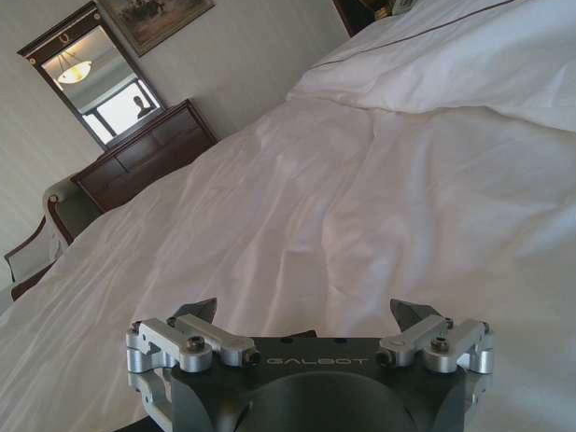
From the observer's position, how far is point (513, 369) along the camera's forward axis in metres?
0.193

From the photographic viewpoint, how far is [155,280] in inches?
22.99

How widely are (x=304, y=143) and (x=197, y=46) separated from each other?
296.5cm

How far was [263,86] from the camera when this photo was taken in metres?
3.461

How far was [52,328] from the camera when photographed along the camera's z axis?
0.654 meters

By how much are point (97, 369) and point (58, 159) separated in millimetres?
3501

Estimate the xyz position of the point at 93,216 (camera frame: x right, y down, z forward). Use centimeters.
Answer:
(-173.2, 0.1, 324.5)

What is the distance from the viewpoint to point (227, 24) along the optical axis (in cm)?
324.3

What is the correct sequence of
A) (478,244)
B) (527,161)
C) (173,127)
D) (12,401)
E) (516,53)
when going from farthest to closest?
(173,127)
(12,401)
(516,53)
(527,161)
(478,244)

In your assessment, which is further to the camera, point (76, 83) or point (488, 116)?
point (76, 83)

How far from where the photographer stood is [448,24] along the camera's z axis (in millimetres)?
589

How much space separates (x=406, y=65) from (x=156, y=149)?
2720mm

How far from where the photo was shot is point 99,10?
3.017 metres

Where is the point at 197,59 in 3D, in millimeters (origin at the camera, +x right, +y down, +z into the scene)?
(-810, -1406, 3285)

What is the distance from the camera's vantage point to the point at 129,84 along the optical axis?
10.562 feet

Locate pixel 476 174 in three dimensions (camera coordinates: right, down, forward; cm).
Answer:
(17.9, -3.9, 34.6)

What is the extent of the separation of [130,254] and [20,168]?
3296mm

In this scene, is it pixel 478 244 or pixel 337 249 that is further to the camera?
pixel 337 249

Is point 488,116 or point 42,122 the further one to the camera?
point 42,122

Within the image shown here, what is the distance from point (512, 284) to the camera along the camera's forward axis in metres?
0.236

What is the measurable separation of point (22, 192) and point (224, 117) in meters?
1.990

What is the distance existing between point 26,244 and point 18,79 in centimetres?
146.9

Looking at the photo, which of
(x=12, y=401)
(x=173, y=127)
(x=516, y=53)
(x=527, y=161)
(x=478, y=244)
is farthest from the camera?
(x=173, y=127)
